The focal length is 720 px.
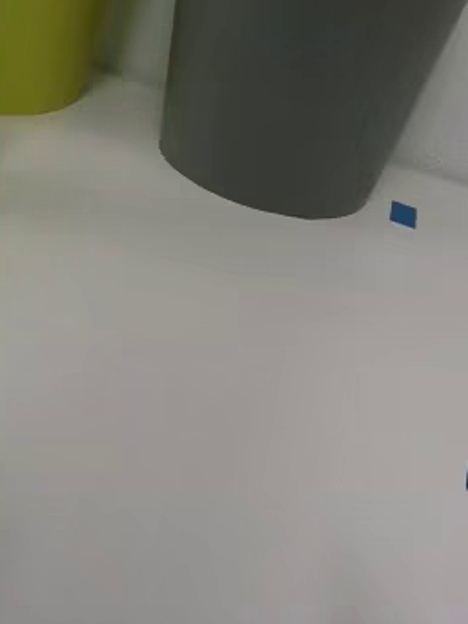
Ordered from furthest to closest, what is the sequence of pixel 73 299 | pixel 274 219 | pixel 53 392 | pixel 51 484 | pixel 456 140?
pixel 456 140 → pixel 274 219 → pixel 73 299 → pixel 53 392 → pixel 51 484

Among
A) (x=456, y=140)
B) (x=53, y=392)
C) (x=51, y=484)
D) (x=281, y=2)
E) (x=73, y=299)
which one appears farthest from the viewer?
(x=456, y=140)

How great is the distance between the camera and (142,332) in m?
0.320

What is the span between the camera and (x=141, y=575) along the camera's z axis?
0.222 m

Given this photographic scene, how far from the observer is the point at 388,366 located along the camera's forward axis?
35.0 cm

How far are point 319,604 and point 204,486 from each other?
0.055m

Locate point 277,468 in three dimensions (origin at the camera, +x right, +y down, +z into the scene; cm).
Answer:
(1.6, 5.8, 27.4)

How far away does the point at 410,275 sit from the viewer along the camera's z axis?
1.428 feet

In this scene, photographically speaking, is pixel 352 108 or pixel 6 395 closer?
pixel 6 395

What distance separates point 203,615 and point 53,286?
0.169 meters

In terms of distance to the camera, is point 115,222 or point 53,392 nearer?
point 53,392

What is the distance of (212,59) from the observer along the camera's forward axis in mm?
419

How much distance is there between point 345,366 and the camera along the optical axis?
1.116 ft

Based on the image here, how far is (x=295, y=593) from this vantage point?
0.762 feet

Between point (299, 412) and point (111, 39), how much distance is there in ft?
1.372

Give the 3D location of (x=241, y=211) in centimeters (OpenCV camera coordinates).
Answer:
(0.4, -6.3, 44.6)

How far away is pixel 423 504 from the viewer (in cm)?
28.0

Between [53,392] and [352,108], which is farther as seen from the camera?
[352,108]

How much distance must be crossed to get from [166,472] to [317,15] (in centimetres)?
26.1

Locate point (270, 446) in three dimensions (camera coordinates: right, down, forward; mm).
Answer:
(14, 52, 283)

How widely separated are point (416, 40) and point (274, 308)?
7.06 inches

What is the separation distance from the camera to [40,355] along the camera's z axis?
0.290 m

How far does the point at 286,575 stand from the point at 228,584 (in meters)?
0.021
